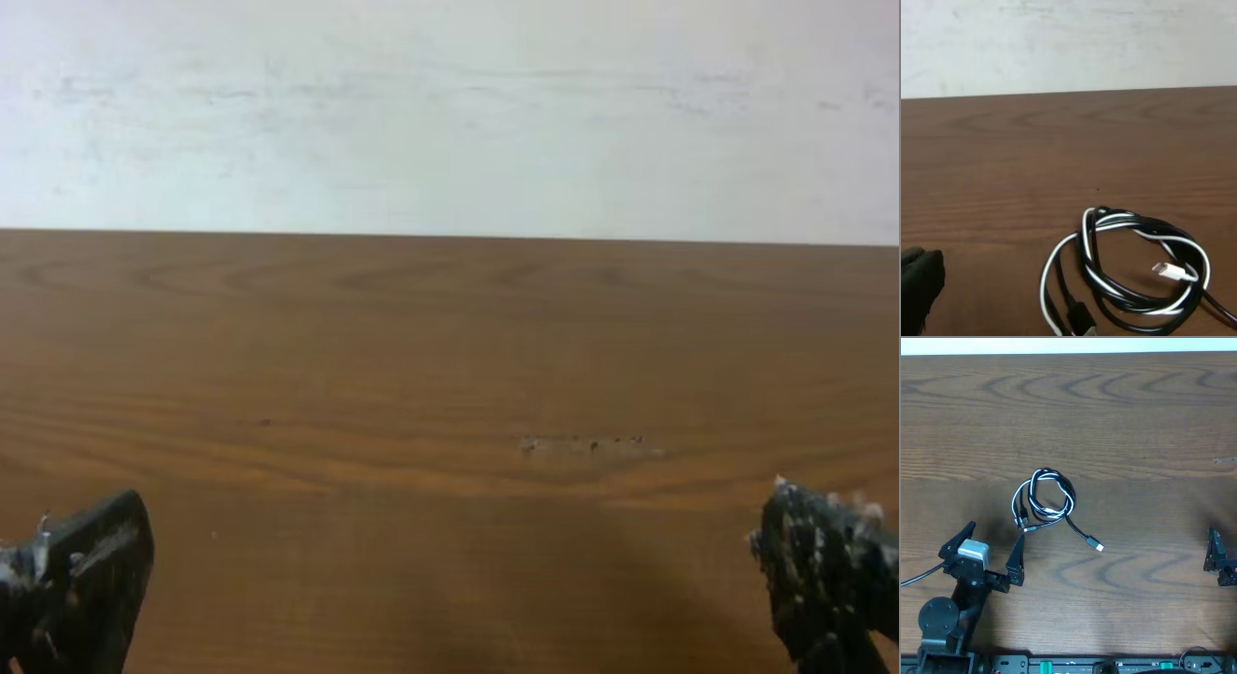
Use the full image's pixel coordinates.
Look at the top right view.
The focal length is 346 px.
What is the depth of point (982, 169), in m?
0.404
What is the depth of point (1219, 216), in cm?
36.6
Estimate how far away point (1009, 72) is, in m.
0.556
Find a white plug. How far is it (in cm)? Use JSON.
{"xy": [1174, 270], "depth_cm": 29.0}
